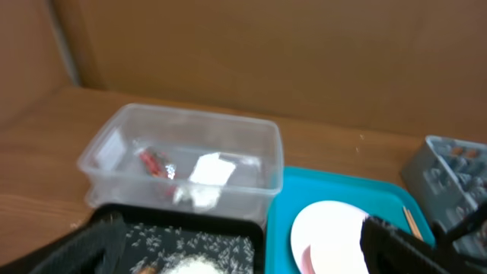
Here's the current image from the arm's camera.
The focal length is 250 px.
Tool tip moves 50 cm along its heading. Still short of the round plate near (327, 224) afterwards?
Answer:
No.
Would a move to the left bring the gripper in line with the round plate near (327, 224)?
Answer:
No.
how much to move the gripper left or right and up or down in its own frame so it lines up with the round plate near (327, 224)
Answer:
Right by 15.2 cm; down by 26.9 cm.
